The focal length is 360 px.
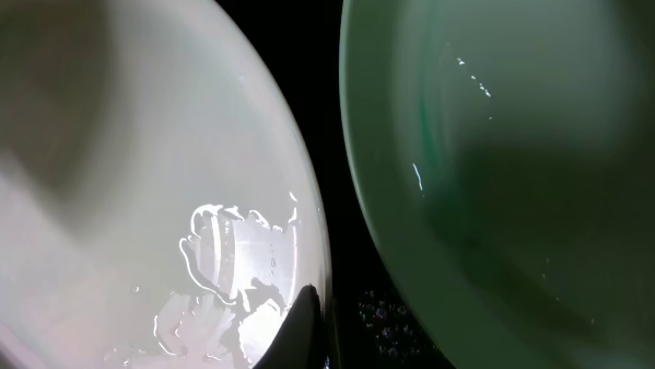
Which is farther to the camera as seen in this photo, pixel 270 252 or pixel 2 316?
pixel 2 316

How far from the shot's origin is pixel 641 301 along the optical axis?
8.2 centimetres

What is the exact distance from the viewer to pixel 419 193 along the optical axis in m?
0.088

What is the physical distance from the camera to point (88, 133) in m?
0.115

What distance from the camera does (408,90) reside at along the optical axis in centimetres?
8.6

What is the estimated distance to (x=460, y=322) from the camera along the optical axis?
0.090 meters

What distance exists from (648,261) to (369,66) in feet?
0.254

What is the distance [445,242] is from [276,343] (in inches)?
1.91

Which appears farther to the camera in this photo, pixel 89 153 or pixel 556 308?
pixel 89 153

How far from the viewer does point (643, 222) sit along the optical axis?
0.079 m

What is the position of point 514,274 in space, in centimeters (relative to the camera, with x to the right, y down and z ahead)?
(4.6, 2.2, 8.9)

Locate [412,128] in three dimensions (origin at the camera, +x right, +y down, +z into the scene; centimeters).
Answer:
(2.1, -1.4, 8.7)

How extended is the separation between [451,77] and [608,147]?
37mm

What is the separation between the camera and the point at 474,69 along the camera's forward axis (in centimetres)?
8.3

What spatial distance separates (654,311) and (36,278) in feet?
0.628

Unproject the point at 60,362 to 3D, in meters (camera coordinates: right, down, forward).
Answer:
(-0.105, 0.070, 0.135)

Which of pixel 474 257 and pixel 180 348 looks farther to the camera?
pixel 180 348

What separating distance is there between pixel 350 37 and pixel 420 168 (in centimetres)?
3.6

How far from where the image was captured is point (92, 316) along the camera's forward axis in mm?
126

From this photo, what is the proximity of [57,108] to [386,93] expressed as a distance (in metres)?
0.111

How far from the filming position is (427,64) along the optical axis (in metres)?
0.085
